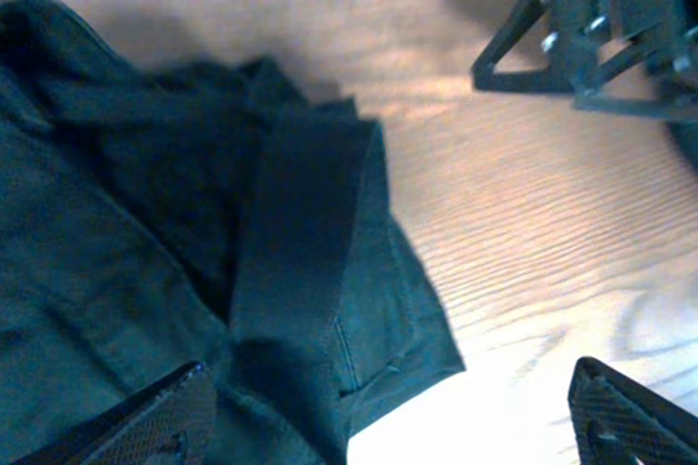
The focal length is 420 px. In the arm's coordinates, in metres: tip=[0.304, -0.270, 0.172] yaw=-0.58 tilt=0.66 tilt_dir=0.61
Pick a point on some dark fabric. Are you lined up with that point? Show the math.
Dark fabric: at (186, 238)
Going straight down, the gripper lands at: (301, 327)
Gap right in the image ≈ -0.071 m
Gap up in the image ≈ 0.052 m
Image right, in the arm's axes = (cos(yaw), sin(yaw)) = (cos(-0.58), sin(-0.58)) = (0.836, -0.548)
Image up, in the arm's axes = (-sin(yaw), cos(yaw)) = (0.548, 0.836)
Move = gap right · image right + gap up · image up = -0.071 · (0.836, -0.548) + 0.052 · (0.548, 0.836) = (-0.031, 0.082) m
New position = tip + move = (0.304, -0.270) + (-0.031, 0.082) = (0.273, -0.188) m
Length of the move = √((-0.031)² + 0.082²) = 0.088 m
Lined up (within 0.02 m)? 0.088 ≥ 0.02, so no
